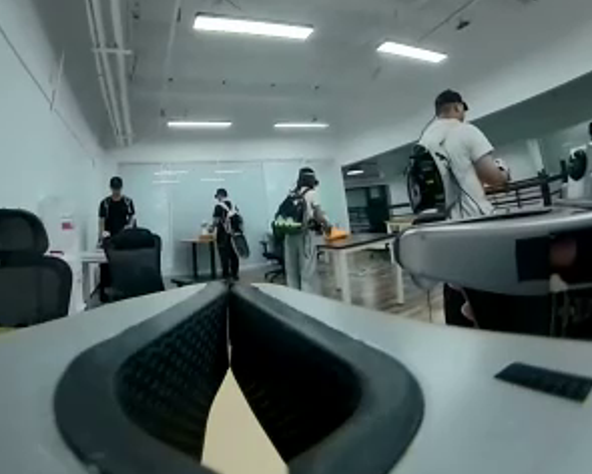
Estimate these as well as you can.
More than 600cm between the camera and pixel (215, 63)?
No.
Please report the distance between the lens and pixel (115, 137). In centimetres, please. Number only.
435.9
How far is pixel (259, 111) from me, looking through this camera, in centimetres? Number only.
539.2
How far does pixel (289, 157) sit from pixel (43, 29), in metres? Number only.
4.722
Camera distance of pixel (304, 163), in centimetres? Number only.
588.2
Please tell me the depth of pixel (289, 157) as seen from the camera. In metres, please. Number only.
5.736
